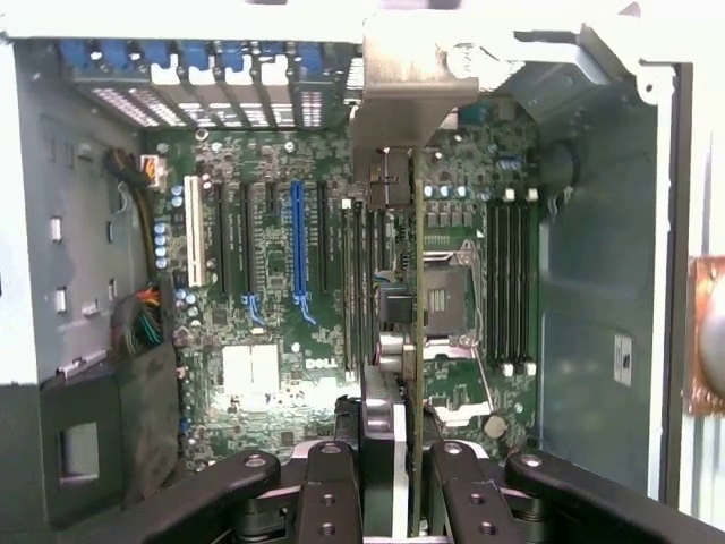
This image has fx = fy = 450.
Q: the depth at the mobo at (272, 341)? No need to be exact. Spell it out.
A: fourteen inches
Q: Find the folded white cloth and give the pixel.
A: no folded white cloth in view
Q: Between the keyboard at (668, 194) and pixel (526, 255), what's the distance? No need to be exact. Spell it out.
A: no keyboard in this image
